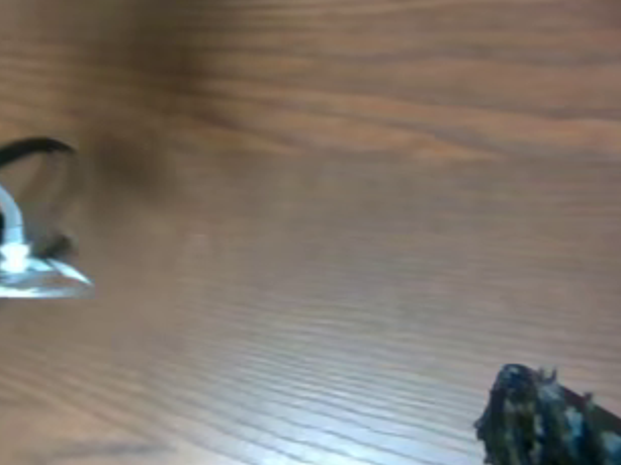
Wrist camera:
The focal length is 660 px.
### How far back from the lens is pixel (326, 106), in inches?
Approximately 14.6 inches

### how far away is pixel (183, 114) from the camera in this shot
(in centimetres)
Approximately 39.7 centimetres

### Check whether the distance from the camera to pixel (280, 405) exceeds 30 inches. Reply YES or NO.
NO

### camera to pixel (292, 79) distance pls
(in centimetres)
Approximately 37.6 centimetres

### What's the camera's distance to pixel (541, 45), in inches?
Approximately 13.3 inches

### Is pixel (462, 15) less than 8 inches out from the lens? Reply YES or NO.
NO

